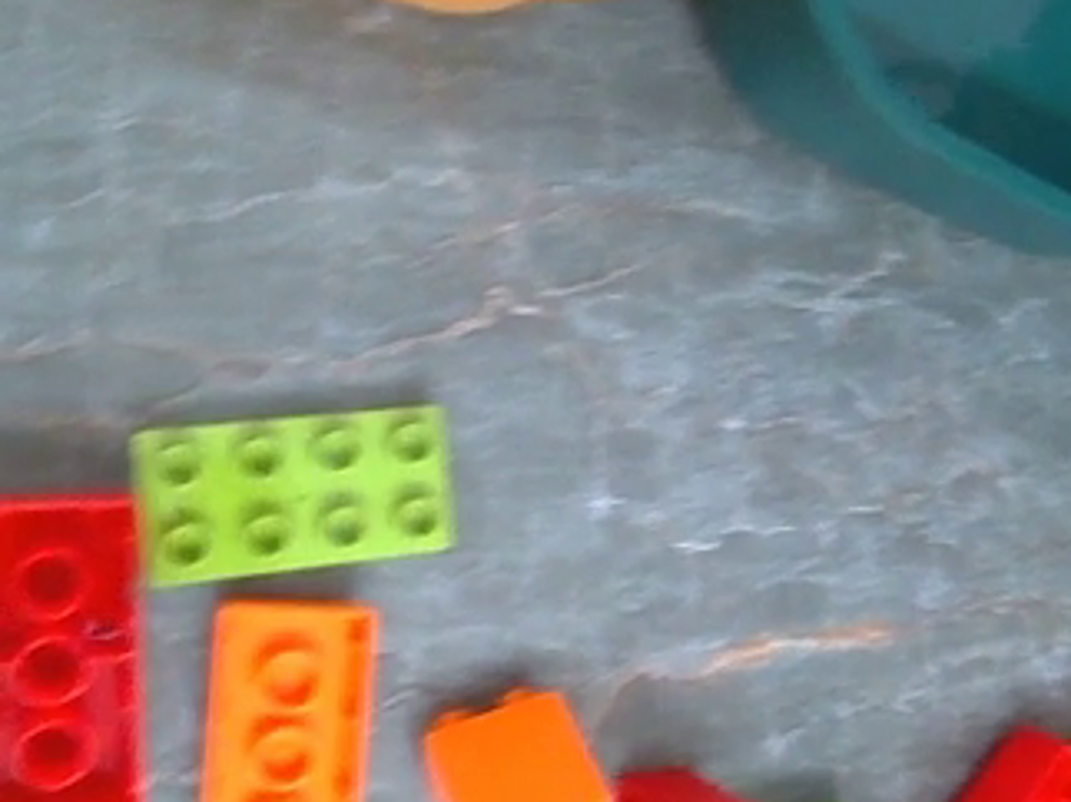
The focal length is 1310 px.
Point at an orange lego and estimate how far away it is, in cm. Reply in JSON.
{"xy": [280, 757], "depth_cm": 27.1}
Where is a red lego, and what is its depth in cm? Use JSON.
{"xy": [48, 664], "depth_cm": 24.3}
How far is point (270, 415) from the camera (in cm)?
27.7
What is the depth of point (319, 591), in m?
0.282
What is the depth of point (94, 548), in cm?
24.5
